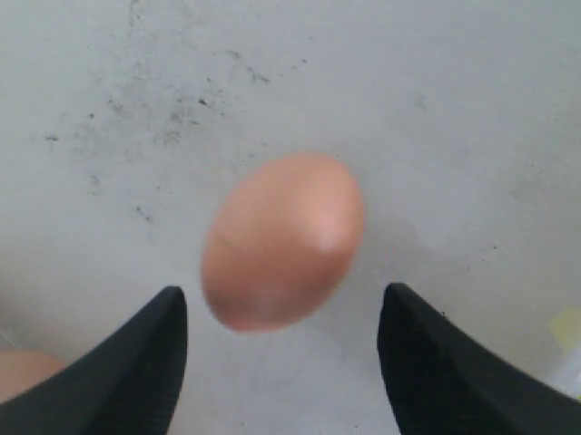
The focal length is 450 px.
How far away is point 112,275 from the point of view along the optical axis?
0.167 meters

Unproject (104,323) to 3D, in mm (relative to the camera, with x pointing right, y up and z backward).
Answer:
(-68, -47, -168)

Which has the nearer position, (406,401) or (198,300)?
(406,401)

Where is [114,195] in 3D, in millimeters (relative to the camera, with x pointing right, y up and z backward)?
(-64, 1, -165)

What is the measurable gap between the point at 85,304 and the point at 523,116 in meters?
0.167

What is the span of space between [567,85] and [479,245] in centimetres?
5.8

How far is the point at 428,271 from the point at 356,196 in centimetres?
3.5

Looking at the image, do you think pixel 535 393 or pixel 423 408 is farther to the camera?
pixel 423 408

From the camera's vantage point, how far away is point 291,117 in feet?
0.512

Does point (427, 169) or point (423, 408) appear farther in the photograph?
point (427, 169)

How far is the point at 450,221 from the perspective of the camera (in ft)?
0.494

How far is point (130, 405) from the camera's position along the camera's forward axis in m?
0.081

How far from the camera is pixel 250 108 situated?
0.517ft

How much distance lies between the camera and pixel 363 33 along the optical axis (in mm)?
152

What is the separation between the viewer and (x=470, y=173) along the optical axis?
150 mm

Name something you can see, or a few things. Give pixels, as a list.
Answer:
- brown egg [281,240]

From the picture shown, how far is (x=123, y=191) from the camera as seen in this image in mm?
165
